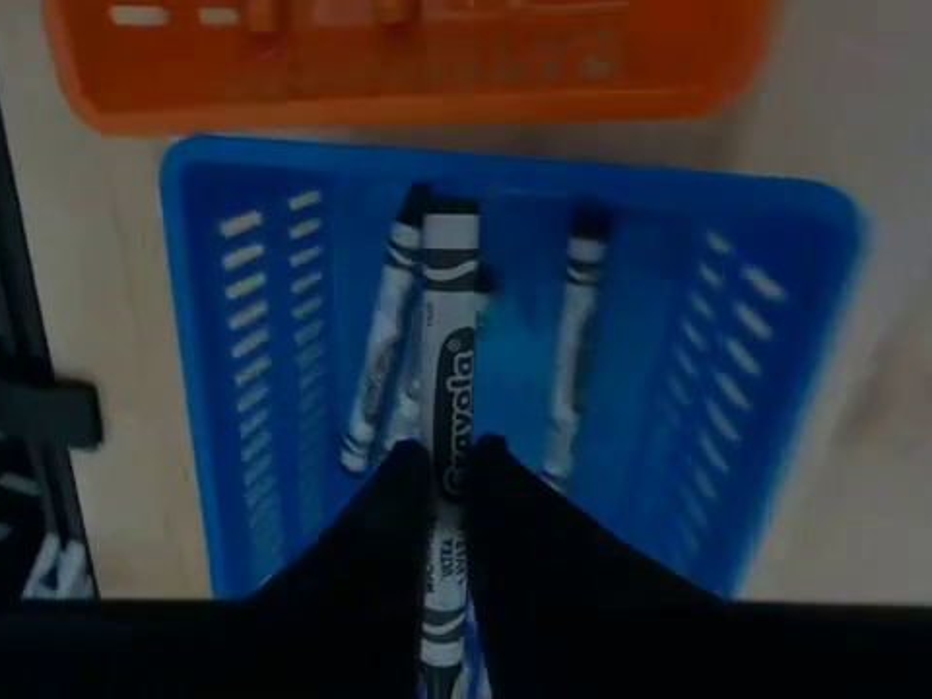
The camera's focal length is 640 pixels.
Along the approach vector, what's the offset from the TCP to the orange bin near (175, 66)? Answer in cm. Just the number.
3.9
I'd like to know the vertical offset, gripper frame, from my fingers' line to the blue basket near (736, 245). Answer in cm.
3.2 up
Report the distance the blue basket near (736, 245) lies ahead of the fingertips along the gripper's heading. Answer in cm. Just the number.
2.5
